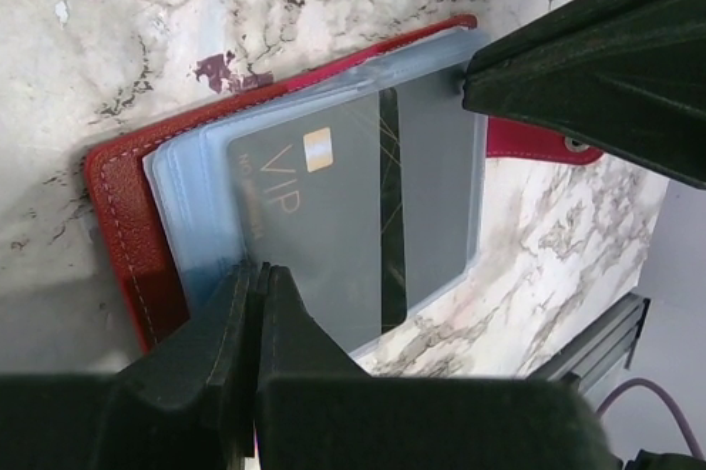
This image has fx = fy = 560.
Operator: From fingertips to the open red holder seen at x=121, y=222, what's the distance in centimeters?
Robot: 4.1 cm.
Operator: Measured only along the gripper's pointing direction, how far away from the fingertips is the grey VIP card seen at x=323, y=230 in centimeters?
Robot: 1.8 cm.
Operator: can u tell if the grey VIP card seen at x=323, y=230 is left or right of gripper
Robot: Right.
